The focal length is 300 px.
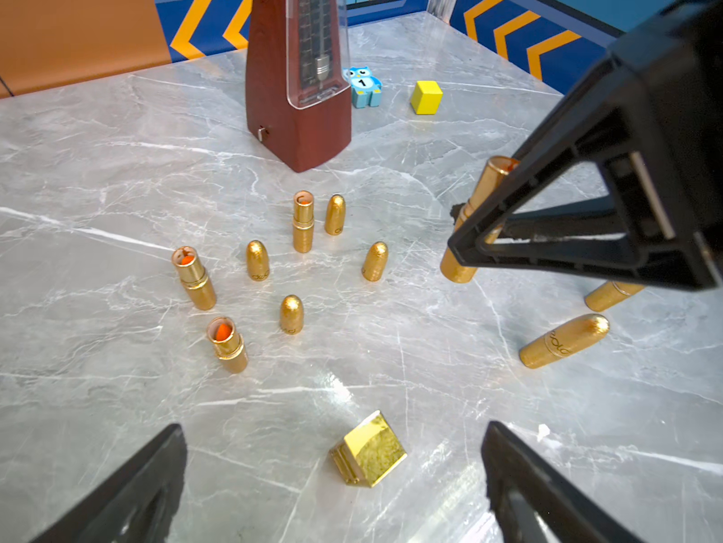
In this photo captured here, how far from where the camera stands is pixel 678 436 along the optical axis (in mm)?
260

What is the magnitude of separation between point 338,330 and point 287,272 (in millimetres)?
68

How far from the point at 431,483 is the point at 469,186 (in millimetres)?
292

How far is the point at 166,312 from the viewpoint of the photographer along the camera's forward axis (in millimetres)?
232

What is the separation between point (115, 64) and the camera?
394 mm

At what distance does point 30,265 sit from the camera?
0.751 ft

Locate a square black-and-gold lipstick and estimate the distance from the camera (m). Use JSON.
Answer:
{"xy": [368, 449], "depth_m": 0.145}

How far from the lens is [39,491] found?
6.51 inches

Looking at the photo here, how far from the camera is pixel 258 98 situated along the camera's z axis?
1.038 feet

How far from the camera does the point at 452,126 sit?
0.43 metres

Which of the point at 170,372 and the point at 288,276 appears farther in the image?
the point at 288,276

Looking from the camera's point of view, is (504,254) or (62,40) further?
(62,40)

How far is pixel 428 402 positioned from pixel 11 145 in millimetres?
474

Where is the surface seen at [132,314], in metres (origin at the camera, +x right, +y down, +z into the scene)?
(-0.181, 0.031, 0.226)

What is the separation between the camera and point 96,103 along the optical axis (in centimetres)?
34.0

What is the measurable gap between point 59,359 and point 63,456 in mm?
63

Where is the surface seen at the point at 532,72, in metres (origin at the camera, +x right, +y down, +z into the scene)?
(0.339, -0.374, 0.633)

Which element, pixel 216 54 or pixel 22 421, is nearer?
pixel 22 421
